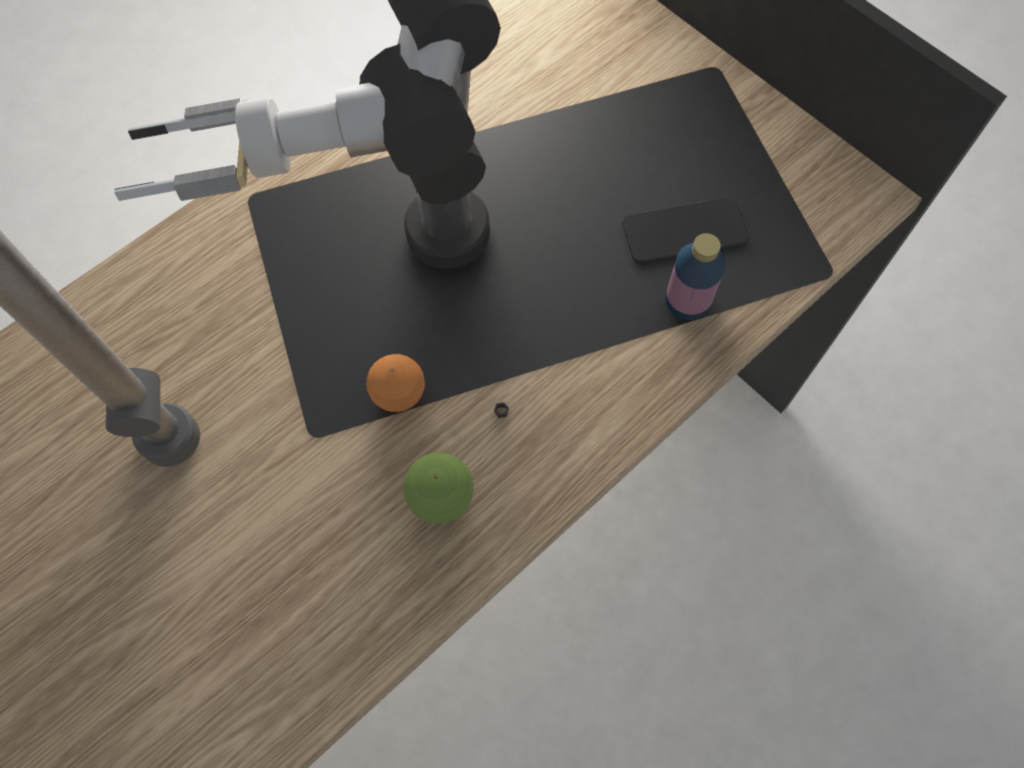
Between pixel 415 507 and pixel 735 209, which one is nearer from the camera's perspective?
pixel 415 507

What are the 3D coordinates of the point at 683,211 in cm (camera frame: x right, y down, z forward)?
(22.6, -22.8, 117.9)

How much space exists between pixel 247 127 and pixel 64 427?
48.9cm

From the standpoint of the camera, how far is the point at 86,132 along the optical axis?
2199 mm

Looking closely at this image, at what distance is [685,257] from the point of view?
104.0 cm

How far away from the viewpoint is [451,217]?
1.09m

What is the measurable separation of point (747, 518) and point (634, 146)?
0.87 metres

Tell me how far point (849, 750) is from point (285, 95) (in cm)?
192.0

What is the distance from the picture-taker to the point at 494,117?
4.126 ft

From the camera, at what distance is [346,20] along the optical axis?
7.669 ft

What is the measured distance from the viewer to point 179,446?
102.7cm

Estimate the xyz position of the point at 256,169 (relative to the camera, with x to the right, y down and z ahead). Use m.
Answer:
(-0.238, -0.200, 0.834)

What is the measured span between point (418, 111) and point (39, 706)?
2.407 ft

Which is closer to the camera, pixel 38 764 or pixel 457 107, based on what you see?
pixel 457 107

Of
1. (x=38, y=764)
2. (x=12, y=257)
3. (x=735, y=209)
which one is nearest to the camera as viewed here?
(x=12, y=257)

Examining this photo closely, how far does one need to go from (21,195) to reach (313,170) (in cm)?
127.8

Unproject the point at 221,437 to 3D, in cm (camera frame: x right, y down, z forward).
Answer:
(-34.7, 6.4, 106.8)

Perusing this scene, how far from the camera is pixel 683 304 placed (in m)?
1.09

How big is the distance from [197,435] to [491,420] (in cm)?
34.7

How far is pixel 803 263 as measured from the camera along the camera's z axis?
45.43 inches

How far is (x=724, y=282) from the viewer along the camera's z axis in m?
1.14

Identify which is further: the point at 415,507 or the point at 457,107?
the point at 415,507

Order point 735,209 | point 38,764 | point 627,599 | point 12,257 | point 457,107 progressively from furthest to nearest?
point 627,599 → point 735,209 → point 38,764 → point 457,107 → point 12,257
